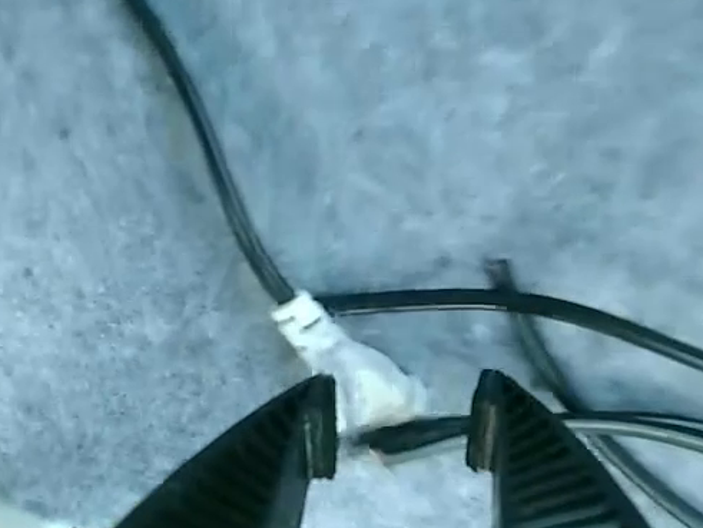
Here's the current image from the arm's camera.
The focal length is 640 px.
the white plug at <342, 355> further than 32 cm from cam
no
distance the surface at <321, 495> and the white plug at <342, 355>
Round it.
5 cm
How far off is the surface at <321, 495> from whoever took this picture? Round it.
17 cm
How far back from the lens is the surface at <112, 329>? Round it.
15 cm
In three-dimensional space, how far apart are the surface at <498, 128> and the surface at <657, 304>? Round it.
5 cm
